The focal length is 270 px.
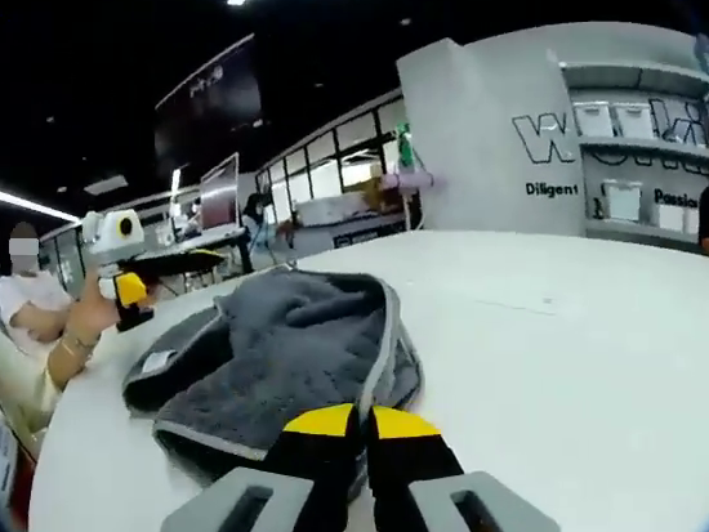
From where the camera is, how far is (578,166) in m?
1.638

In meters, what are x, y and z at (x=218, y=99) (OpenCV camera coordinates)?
(-0.431, -0.538, 0.675)

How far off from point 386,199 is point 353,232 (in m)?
0.664

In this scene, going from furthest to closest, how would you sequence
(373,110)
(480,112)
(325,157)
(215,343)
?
(325,157) > (373,110) > (480,112) > (215,343)

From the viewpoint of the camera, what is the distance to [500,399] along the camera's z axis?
0.518ft

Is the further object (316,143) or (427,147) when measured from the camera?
(316,143)

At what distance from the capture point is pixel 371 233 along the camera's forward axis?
105.51 inches

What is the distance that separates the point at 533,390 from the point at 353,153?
15.697 ft

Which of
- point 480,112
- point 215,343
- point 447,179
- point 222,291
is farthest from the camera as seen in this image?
point 447,179

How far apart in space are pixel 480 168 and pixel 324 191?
3565 millimetres

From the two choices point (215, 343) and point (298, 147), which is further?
point (298, 147)

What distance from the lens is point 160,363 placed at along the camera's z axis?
184mm

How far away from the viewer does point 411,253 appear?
2.343 feet

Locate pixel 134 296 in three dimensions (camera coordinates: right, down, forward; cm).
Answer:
(-19.8, 2.4, 18.6)

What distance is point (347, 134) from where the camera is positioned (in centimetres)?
446.1

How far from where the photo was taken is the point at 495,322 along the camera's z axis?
0.272 metres

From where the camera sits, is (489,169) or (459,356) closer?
(459,356)

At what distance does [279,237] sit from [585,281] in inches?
119.42

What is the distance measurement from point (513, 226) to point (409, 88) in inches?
72.42

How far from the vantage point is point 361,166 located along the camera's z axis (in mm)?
4415

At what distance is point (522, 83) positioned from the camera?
174.7 cm

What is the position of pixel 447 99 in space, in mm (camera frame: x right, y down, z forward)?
(940, -1712, 2299)

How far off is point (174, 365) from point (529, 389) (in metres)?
0.277
